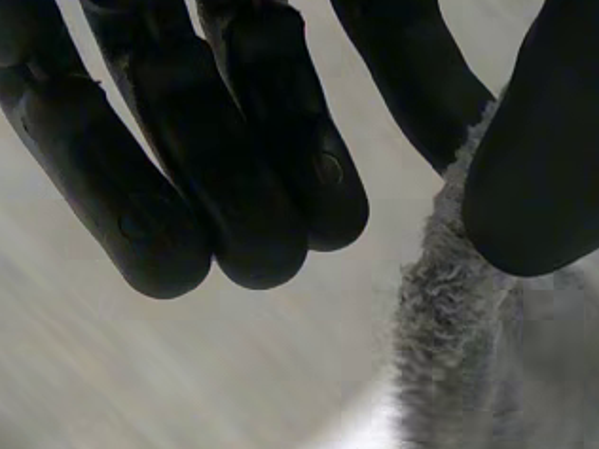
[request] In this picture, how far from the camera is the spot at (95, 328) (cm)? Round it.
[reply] about 61 centimetres
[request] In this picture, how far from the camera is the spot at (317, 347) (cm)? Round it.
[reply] about 62 centimetres
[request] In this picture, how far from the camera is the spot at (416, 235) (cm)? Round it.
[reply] about 62 centimetres
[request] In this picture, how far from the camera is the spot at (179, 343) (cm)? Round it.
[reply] about 61 centimetres
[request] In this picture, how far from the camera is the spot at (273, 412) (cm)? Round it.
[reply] about 63 centimetres
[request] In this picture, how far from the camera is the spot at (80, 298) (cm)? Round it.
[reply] about 60 centimetres
